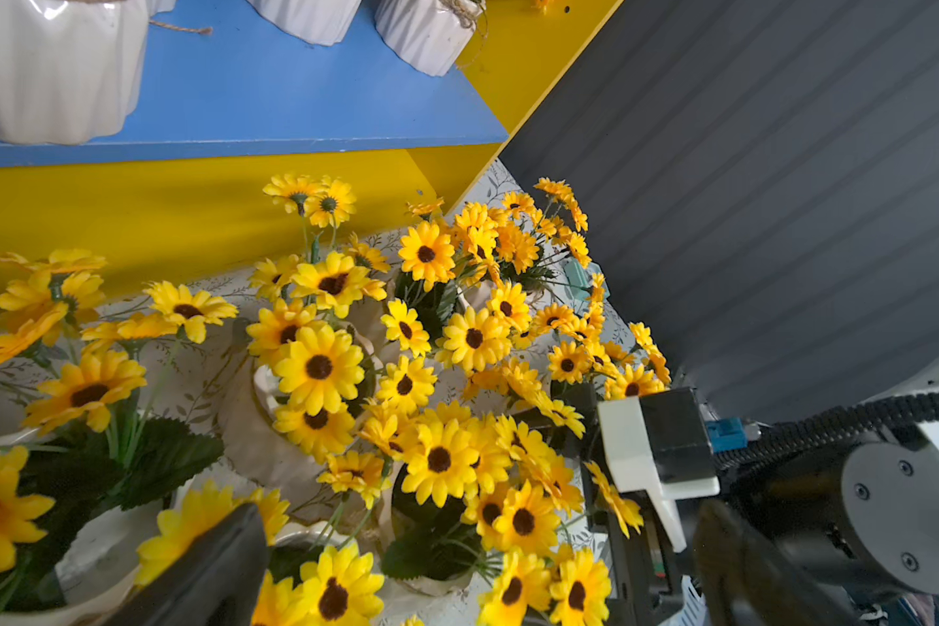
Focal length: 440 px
**Question:** If the camera were level and pointing due south, would the blue board at pixel (245, 90) be toward the east or west?
**Answer:** east

**Question:** Which side edge of the image, left or right, would the blue board at pixel (245, 90) reach first if pushed sideways along the shortest route out?
**Answer:** left

